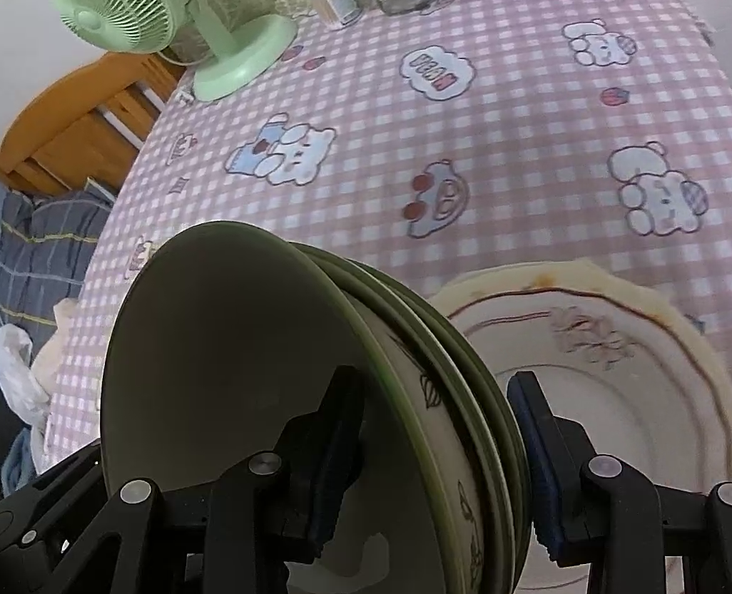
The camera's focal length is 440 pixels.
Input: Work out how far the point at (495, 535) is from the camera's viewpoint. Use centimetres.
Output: 7 centimetres.
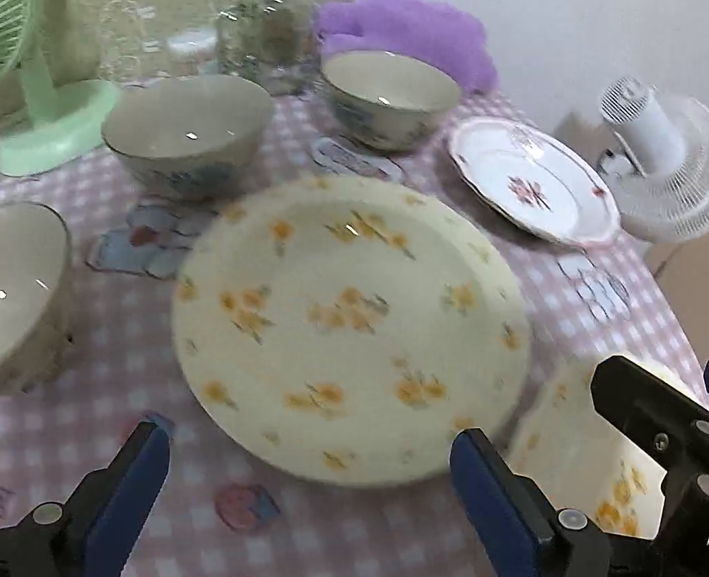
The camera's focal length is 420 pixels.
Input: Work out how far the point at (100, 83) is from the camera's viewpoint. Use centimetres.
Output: 39 centimetres.
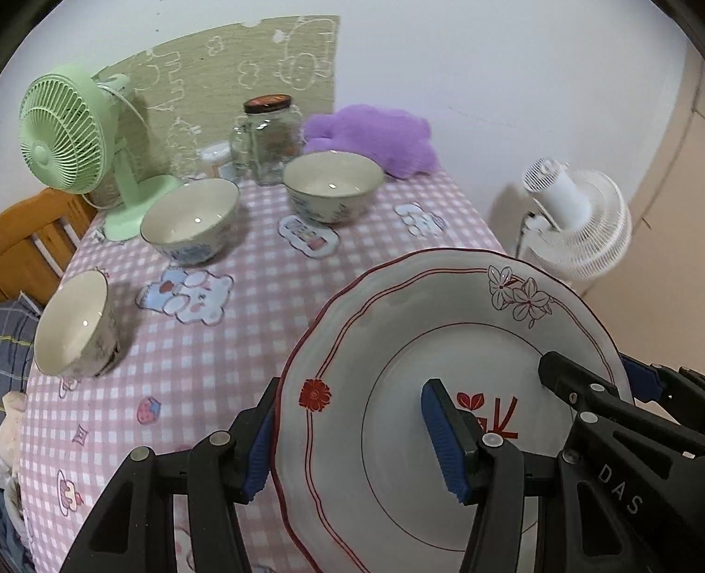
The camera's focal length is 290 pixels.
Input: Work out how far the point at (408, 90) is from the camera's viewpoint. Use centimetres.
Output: 43 centimetres.
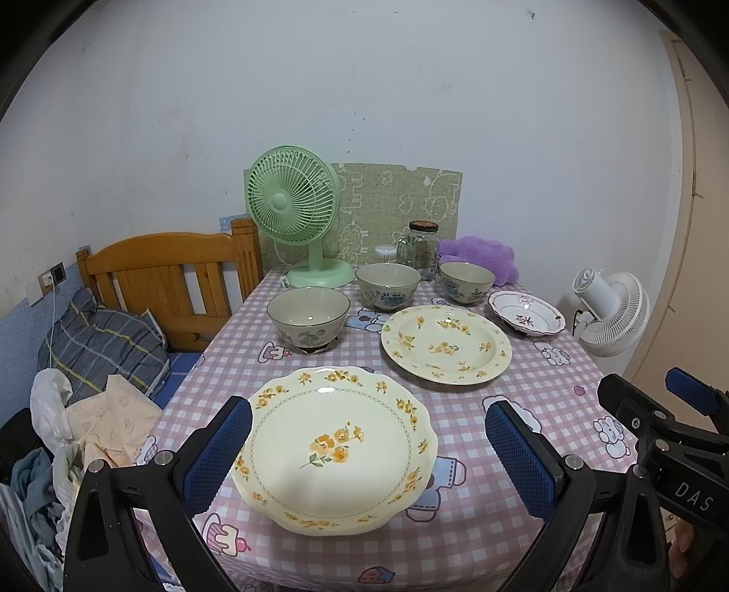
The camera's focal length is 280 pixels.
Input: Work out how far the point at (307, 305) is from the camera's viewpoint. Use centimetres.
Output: 46 centimetres.
